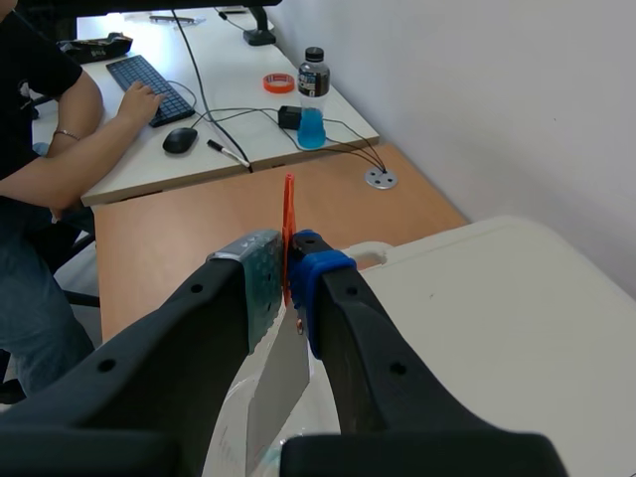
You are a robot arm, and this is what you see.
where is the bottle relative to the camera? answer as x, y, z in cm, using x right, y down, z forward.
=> [-2.0, -33.4, 81.3]
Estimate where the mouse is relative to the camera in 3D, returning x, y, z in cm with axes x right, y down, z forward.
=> [-33.7, -21.3, 89.1]
